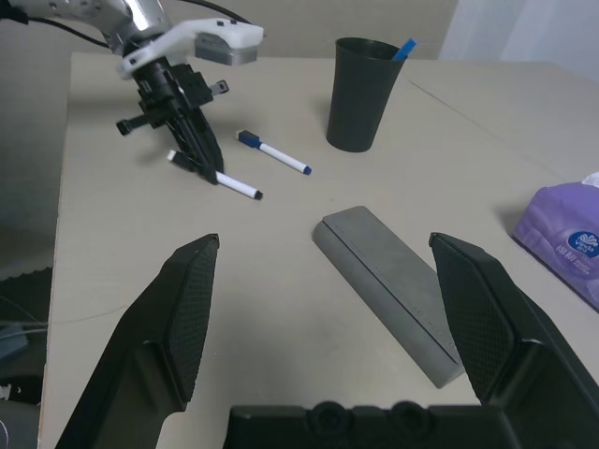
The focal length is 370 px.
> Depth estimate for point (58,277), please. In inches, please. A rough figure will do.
11 in
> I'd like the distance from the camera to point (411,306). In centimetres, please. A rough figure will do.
27 cm
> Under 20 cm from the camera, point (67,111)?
no
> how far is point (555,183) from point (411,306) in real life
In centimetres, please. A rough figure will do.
37 cm
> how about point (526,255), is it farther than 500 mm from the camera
no
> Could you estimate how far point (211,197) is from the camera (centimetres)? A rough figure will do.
38 cm
